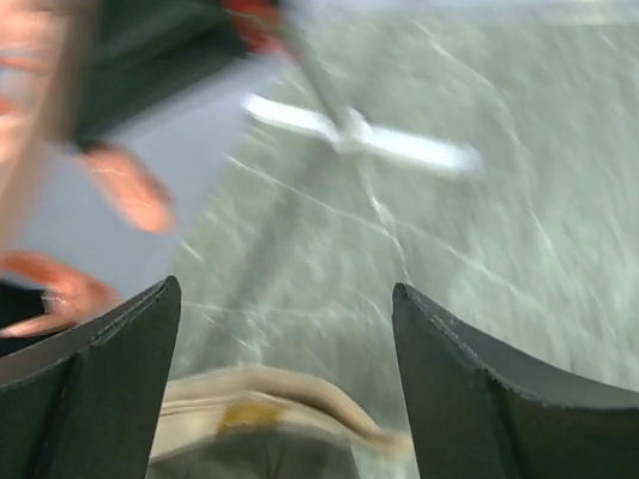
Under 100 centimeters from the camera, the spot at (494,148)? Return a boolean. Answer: true
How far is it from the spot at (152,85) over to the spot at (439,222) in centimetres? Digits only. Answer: 41.4
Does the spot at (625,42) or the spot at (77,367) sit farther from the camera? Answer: spot at (625,42)
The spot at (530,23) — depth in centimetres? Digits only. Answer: 64.0
